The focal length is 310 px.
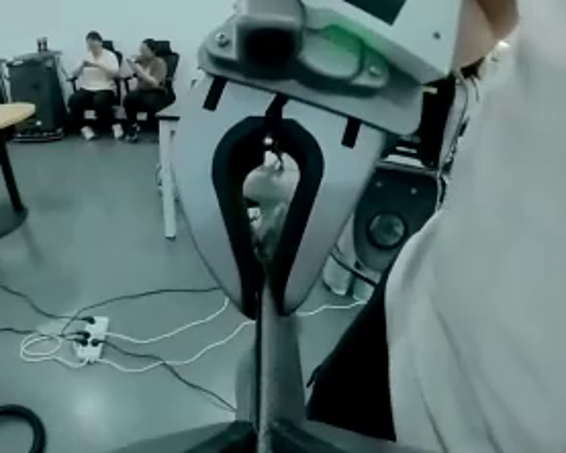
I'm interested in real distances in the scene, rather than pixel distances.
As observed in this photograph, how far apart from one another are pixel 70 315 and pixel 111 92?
11.194ft

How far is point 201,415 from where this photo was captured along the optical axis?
40.04 inches

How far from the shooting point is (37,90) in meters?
3.19

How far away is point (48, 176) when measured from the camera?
257.3 cm

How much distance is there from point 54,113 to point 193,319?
3779 mm

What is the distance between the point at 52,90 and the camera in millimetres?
3301

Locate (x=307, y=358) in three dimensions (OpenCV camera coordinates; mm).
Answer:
(120, 607, 1336)

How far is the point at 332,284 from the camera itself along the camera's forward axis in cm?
173.4

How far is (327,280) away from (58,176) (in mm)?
2714

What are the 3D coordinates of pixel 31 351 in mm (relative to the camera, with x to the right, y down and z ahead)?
(-1140, 535, 1059)

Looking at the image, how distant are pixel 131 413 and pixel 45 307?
0.79 metres

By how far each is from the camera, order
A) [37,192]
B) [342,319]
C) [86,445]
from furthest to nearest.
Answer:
1. [37,192]
2. [342,319]
3. [86,445]

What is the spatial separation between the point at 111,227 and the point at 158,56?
2.81m

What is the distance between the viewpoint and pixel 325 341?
4.712ft

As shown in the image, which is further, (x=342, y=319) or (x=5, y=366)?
(x=342, y=319)

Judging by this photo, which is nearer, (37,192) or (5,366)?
(5,366)

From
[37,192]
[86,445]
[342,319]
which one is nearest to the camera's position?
[86,445]

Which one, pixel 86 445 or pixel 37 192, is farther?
pixel 37 192

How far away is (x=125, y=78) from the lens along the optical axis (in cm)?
363.8

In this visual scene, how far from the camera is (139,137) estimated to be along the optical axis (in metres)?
3.76

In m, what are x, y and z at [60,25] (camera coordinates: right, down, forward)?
(-2.871, -2.832, 3.264)

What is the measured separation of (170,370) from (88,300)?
0.62 m

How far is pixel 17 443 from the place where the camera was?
72.1 cm
